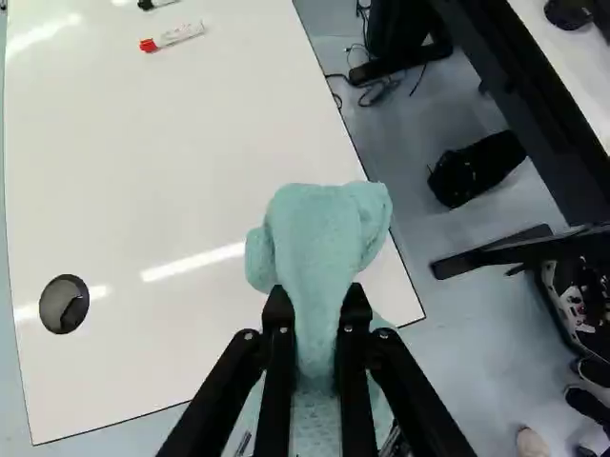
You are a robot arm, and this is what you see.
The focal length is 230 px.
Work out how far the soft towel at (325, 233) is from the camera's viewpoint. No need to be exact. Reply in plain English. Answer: Close to 128 mm.
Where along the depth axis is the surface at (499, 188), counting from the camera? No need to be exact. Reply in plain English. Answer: The surface at (499, 188) sits about 1129 mm away.
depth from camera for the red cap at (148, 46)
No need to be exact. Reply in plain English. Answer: It's roughly 396 mm from the lens.
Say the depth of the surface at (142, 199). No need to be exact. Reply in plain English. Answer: Somewhere near 360 mm.
